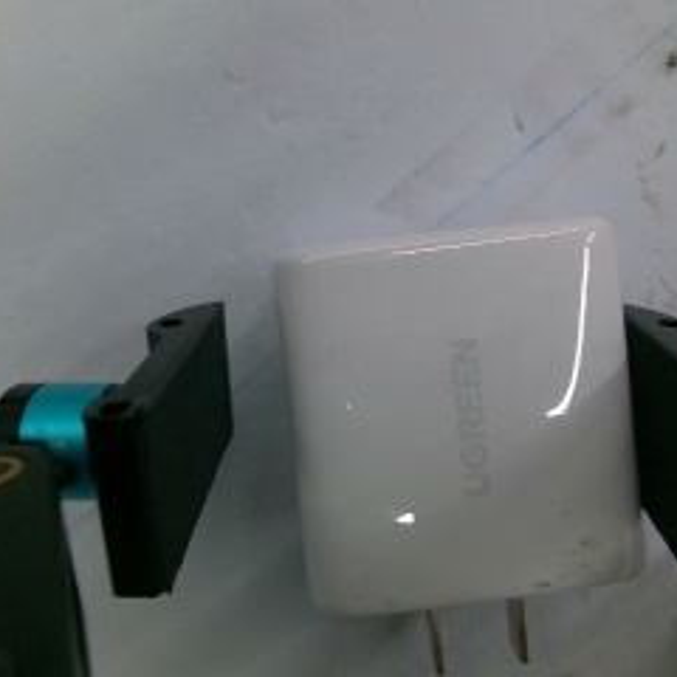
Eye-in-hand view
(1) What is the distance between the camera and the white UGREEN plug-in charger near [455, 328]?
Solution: 8 centimetres
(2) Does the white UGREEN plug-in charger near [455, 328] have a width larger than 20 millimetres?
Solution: Yep
